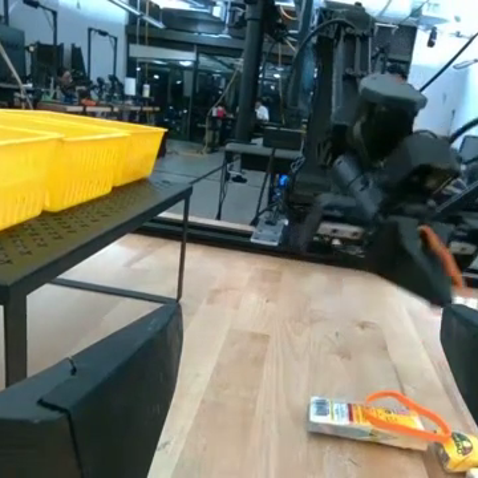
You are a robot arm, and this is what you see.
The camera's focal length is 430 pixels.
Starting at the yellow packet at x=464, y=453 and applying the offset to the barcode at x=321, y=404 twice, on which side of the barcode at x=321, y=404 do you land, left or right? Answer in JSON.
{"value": "left"}
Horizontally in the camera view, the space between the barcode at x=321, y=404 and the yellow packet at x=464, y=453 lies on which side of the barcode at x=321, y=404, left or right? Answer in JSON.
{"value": "right"}
